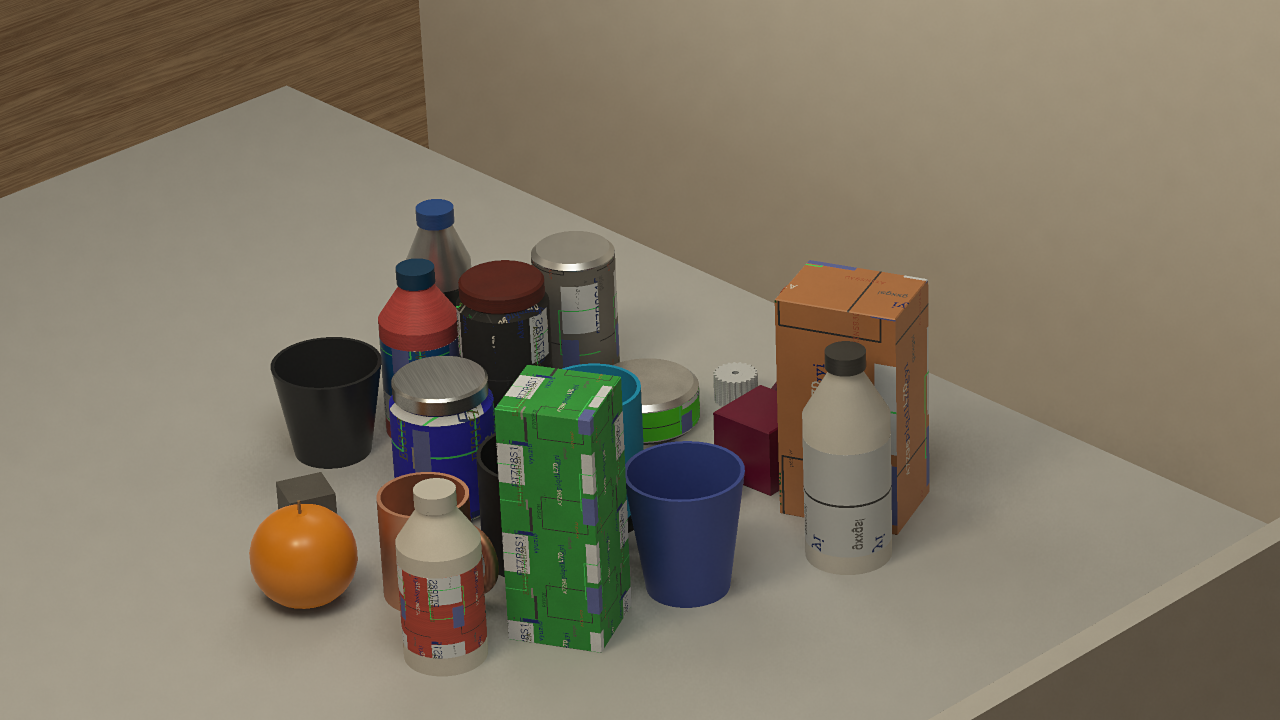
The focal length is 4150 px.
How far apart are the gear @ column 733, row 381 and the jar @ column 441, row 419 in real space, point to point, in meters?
0.29
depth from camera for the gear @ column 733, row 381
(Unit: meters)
3.26
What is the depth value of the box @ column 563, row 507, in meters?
2.91
